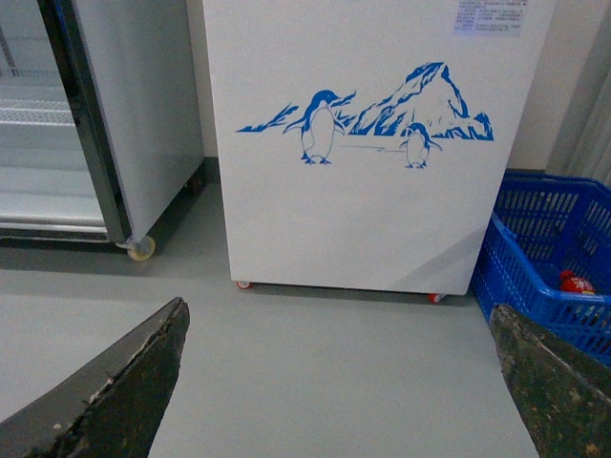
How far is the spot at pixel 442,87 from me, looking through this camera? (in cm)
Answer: Around 58.5 cm
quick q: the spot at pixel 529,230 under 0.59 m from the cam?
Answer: No
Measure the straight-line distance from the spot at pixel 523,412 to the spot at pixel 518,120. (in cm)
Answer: Around 63.3 cm
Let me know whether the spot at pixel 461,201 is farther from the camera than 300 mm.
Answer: Yes
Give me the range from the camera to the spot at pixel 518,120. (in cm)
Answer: Around 60.2 cm
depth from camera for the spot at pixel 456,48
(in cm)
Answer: Around 55.9 cm
